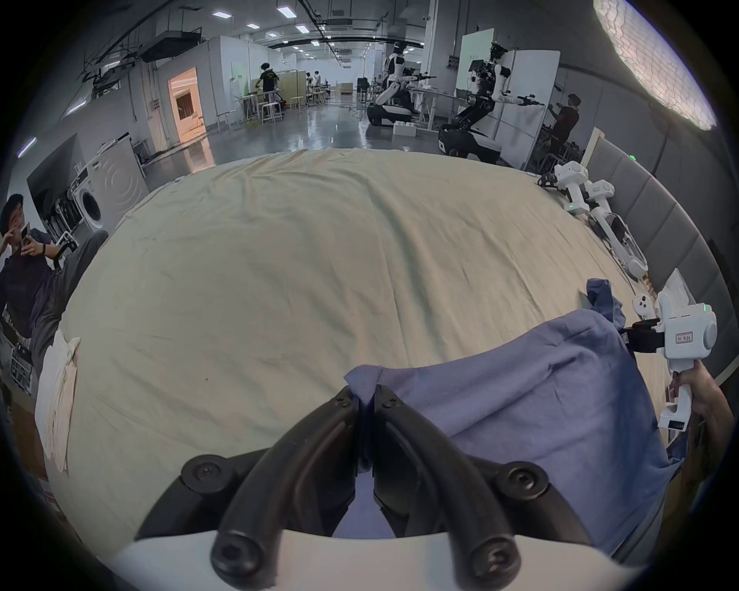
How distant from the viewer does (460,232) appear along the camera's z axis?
338 mm

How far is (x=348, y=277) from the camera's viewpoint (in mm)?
264

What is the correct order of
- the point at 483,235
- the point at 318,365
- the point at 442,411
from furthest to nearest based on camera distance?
the point at 483,235
the point at 318,365
the point at 442,411

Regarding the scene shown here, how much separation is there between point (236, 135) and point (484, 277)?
4.957 m

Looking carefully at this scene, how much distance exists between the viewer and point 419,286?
0.860 feet

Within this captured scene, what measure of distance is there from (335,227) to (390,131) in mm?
3342

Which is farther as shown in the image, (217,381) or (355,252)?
(355,252)

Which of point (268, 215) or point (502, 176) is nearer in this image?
point (268, 215)

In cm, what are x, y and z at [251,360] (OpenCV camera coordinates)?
(-12.0, 6.5, 19.3)

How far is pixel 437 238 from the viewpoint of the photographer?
1.057ft

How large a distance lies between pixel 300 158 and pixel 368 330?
56.5 cm

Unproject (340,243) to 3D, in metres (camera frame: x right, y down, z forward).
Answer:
(-0.042, -0.075, 0.302)

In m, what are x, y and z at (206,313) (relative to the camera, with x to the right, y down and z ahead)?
(-0.201, 0.022, 0.220)

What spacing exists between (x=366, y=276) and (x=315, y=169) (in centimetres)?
37.1

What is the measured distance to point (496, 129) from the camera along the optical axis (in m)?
2.163

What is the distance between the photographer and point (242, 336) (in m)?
0.208

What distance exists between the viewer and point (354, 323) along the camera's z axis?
0.227m

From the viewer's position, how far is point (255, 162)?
0.521 metres

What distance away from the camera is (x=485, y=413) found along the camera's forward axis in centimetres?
16.5

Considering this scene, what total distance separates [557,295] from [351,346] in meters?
0.337

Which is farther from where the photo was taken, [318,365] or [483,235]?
[483,235]

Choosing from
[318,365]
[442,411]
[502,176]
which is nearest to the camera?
[442,411]

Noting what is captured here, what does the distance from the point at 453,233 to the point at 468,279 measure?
0.327 ft
